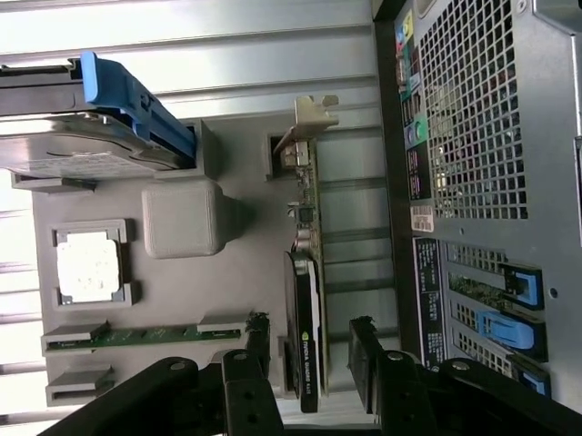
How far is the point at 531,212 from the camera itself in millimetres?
135

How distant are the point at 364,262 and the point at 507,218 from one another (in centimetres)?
13.8

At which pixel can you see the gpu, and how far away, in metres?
[306,299], 0.198 metres

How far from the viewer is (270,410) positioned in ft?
0.253

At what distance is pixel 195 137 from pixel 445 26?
0.517 ft

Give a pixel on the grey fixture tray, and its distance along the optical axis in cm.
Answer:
(235, 264), 27.6 cm

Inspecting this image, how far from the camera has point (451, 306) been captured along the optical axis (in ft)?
0.833

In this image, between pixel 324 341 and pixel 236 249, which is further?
pixel 236 249

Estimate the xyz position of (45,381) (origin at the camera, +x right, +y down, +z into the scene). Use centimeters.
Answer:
(-19.4, 12.6, 28.0)

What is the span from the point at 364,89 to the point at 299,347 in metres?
0.196

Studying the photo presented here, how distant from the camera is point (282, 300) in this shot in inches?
10.88

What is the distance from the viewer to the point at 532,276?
134 millimetres

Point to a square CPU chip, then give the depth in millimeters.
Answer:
(87,270), 255 millimeters

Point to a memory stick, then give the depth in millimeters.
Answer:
(145, 337), 254 millimeters

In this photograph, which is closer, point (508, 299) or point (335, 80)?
point (508, 299)

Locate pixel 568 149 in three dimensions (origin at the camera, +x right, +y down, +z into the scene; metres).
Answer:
(0.091, -0.024, 0.115)

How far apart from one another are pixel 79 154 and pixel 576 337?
0.212 meters

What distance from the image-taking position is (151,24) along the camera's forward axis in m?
0.274

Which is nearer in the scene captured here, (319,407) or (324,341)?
(324,341)

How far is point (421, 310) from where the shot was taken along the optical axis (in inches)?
10.41

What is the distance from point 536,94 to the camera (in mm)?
126
